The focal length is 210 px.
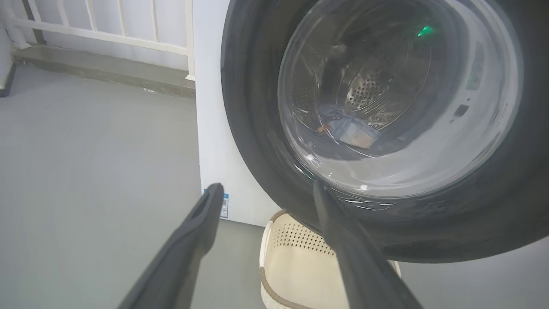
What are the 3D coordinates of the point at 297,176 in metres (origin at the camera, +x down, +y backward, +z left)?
(0.051, -0.409, -0.048)

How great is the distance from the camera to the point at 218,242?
53.0cm

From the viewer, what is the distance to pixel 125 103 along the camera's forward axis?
3.149 ft

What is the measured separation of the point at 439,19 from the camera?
28.9 centimetres

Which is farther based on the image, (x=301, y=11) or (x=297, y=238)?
(x=297, y=238)

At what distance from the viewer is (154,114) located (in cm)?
92.7

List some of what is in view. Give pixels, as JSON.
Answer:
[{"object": "door glass", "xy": [347, 129]}]

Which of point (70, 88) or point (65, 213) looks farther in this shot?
point (70, 88)

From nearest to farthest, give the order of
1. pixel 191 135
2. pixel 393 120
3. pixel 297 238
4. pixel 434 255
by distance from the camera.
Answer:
pixel 434 255 < pixel 393 120 < pixel 297 238 < pixel 191 135

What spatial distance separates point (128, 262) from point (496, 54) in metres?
0.795

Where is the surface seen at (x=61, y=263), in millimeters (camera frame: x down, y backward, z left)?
(246, -425, 463)

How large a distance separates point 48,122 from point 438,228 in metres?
1.247

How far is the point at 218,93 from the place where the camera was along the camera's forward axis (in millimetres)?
359

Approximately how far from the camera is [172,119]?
3.024ft

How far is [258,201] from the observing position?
0.519m

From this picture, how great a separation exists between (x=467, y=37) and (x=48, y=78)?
1671 millimetres

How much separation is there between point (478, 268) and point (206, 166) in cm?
84.6

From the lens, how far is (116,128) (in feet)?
2.670
